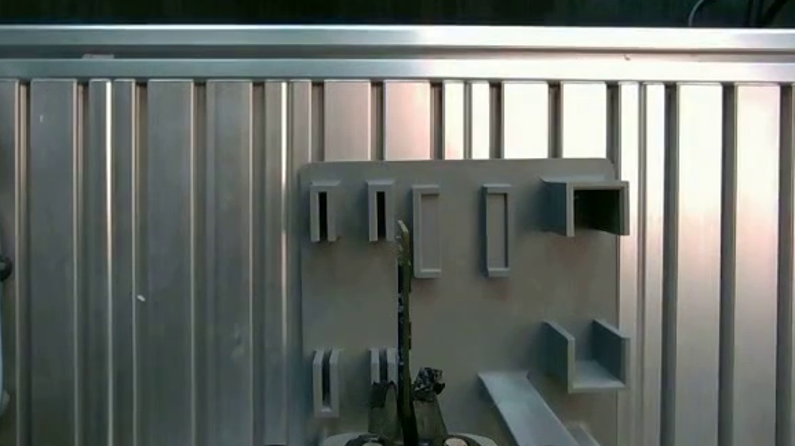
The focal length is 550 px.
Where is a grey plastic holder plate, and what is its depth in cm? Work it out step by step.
Pixel: (495, 269)
Edge pixels: (302, 307), (616, 307)
Apparent size = 616 - 302 = 314 px
True size: about 20.8 cm
Distance from the camera = focal length * true size / apparent size = 550 * 20.8 / 314 = 36.4 cm
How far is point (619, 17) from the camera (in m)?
1.143
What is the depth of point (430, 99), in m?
0.365
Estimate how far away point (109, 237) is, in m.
0.363
